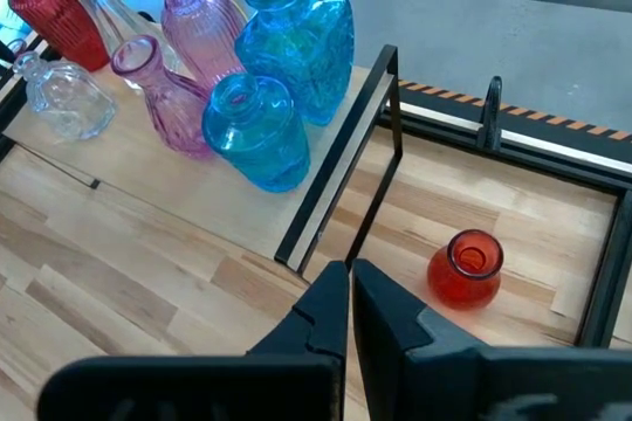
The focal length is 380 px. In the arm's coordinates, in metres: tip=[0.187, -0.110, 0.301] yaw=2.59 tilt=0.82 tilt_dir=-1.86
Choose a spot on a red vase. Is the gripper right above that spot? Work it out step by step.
Red vase: pixel (466, 262)
Going straight down, the gripper lands at: (405, 352)
Gap right in the picture ≈ 0.062 m
Gap up in the picture ≈ 0.066 m
Picture right, in the arm's axes = (cos(yaw), sin(yaw)) = (cos(2.59), sin(2.59)) = (-0.852, 0.524)
Picture up, in the arm's axes = (-sin(yaw), cos(yaw)) = (-0.524, -0.852)
Move = gap right · picture right + gap up · picture up = 0.062 · (-0.852, 0.524) + 0.066 · (-0.524, -0.852) = (-0.087, -0.024) m
New position = tip + move = (0.187, -0.110) + (-0.087, -0.024) = (0.100, -0.134) m
Distance to move = √((-0.087)² + (-0.024)²) = 0.090 m
Lined up (within 0.02 m)? 0.090 ≥ 0.02, so no
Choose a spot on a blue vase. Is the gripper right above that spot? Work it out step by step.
Blue vase: pixel (295, 41)
Going straight down, the gripper lands at: (405, 352)
Gap right in the picture ≈ -0.041 m
Gap up in the picture ≈ 0.178 m
Picture right, in the arm's axes = (cos(yaw), sin(yaw)) = (cos(2.59), sin(2.59)) = (-0.852, 0.524)
Picture up, in the arm's axes = (-sin(yaw), cos(yaw)) = (-0.524, -0.852)
Move = gap right · picture right + gap up · picture up = -0.041 · (-0.852, 0.524) + 0.178 · (-0.524, -0.852) = (-0.058, -0.173) m
New position = tip + move = (0.187, -0.110) + (-0.058, -0.173) = (0.129, -0.283) m
Distance to move = √((-0.058)² + (-0.173)²) = 0.182 m
Lined up (within 0.02 m)? 0.182 ≥ 0.02, so no
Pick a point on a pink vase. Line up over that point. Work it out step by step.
Pink vase: pixel (176, 95)
Going straight down, the gripper lands at: (405, 352)
Gap right in the picture ≈ -0.147 m
Gap up in the picture ≈ 0.175 m
Picture right, in the arm's axes = (cos(yaw), sin(yaw)) = (cos(2.59), sin(2.59)) = (-0.852, 0.524)
Picture up, in the arm's axes = (-sin(yaw), cos(yaw)) = (-0.524, -0.852)
Move = gap right · picture right + gap up · picture up = -0.147 · (-0.852, 0.524) + 0.175 · (-0.524, -0.852) = (0.034, -0.226) m
New position = tip + move = (0.187, -0.110) + (0.034, -0.226) = (0.221, -0.336) m
Distance to move = √(0.034² + (-0.226)²) = 0.229 m
Lined up before moving (within 0.02 m)? 0.229 ≥ 0.02, so no
